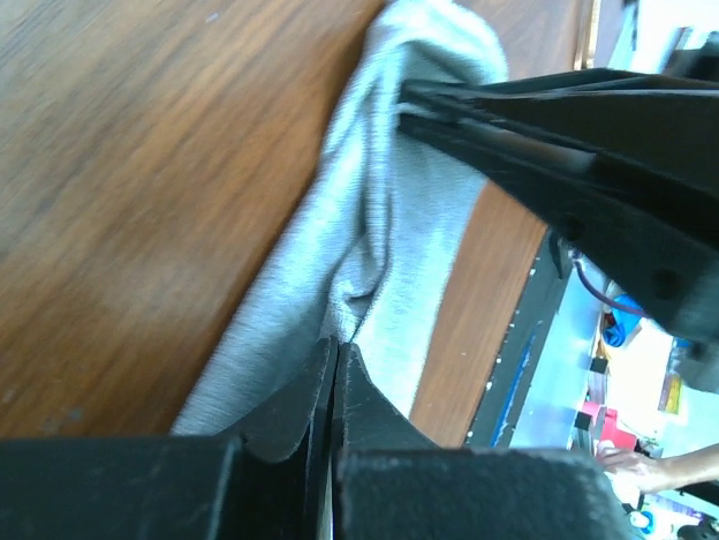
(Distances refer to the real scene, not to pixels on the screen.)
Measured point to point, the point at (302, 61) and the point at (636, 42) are 0.68 m apart.
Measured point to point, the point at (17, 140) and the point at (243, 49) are 0.06 m apart.
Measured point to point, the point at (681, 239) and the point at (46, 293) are 0.14 m apart.
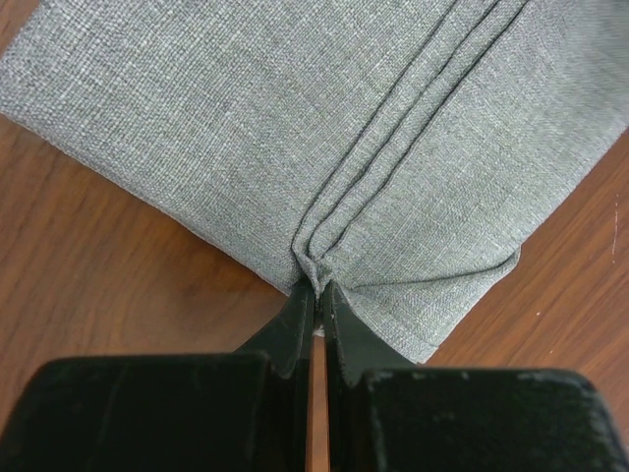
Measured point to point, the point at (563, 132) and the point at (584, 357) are 0.16 m apart.
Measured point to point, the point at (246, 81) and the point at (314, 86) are 0.02 m apart.
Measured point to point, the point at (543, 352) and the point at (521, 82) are 0.16 m apart.
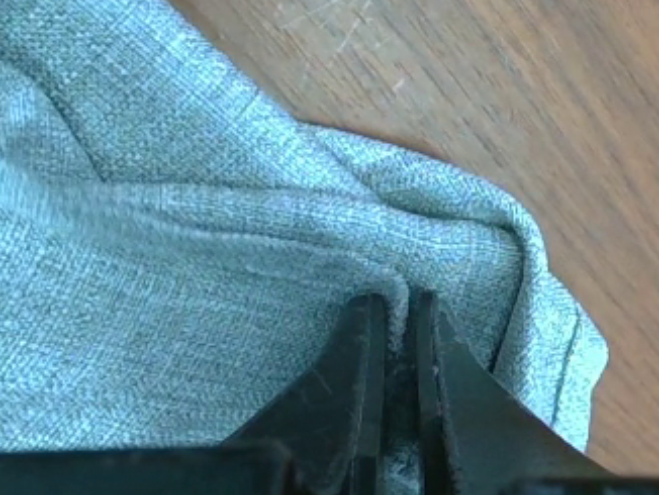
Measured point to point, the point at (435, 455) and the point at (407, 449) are 0.06 m apart.
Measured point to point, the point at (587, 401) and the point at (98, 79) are 0.12 m apart.
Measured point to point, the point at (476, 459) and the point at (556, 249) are 0.10 m apart.
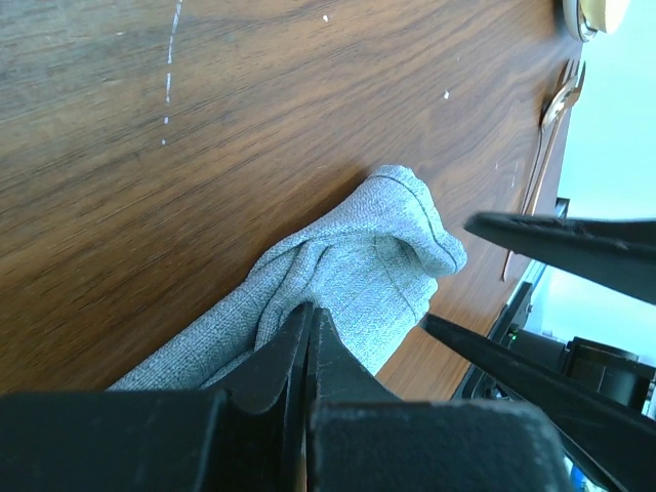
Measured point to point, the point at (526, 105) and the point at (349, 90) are 0.26 m apart.
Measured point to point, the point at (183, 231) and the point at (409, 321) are 0.11 m apart.
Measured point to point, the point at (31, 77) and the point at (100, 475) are 0.08 m apart.
